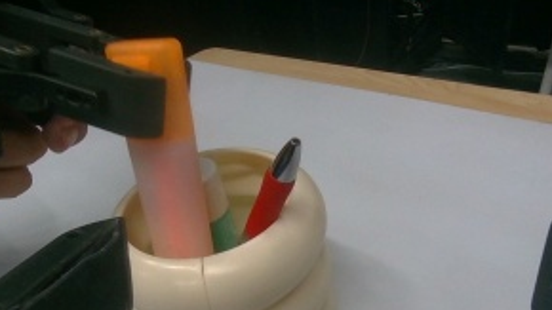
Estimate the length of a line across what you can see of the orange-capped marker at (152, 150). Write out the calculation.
True size: about 2.6 cm
Edge pixels: (130, 155), (195, 141)
Size in the image = sqrt((195 - 130)^2 + (155 - 141)^2) = 66 px
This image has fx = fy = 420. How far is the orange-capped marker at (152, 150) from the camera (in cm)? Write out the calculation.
Depth = focal length * true size / size in the image = 420 * 2.6 / 66 = 16.5 cm
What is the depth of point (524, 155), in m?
0.34
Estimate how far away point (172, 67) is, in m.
0.15
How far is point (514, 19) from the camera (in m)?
1.52
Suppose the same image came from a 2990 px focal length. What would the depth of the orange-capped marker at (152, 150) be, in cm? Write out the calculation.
Depth = focal length * true size / size in the image = 2990 * 2.6 / 66 = 117.8 cm
